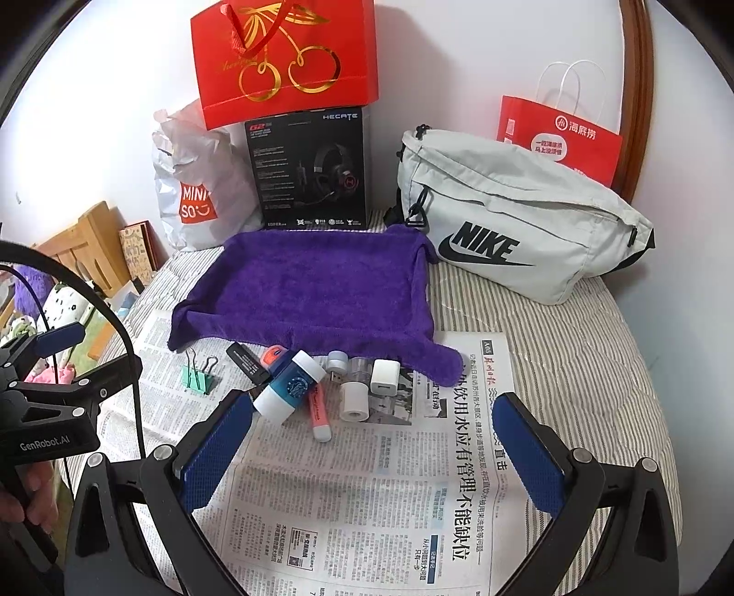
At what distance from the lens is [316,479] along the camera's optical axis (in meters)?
0.221

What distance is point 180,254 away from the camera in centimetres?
51.0

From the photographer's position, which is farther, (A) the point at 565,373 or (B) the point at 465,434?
(A) the point at 565,373

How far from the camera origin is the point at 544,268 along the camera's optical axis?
330mm

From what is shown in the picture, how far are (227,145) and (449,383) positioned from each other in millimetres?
543

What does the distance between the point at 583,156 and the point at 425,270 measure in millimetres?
373

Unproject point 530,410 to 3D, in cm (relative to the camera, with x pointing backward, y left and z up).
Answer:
(-26.2, -17.2, -10.8)

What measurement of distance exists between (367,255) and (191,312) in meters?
0.283

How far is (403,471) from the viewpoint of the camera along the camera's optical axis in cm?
22.4

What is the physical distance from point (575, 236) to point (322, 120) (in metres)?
0.413

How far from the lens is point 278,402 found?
0.806ft

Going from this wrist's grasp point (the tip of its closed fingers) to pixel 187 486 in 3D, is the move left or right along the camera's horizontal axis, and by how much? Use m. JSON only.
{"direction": "left", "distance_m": 0.053}

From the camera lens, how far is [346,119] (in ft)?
1.215

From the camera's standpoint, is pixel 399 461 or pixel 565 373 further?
pixel 565 373

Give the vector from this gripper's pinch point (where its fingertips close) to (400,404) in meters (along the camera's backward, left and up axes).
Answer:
(-0.151, -0.027, -0.059)

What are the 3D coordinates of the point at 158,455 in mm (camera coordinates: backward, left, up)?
(-58, 64, -43)

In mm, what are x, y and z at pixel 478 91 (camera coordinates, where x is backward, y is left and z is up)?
(-379, -197, 412)

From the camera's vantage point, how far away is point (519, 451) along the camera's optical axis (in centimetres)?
8.0

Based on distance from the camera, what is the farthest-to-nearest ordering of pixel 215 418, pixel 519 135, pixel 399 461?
pixel 519 135 > pixel 399 461 > pixel 215 418

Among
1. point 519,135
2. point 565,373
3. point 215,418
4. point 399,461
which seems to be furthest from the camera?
point 519,135

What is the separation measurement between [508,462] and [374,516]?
5.30 inches

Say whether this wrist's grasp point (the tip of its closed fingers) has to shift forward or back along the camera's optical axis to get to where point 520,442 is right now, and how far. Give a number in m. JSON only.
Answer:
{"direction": "back", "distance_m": 0.048}

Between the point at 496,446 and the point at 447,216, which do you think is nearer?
the point at 496,446

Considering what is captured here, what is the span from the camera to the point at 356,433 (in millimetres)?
259

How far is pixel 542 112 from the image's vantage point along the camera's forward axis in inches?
12.17

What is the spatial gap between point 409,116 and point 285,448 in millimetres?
561

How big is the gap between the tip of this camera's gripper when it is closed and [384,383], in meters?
0.149
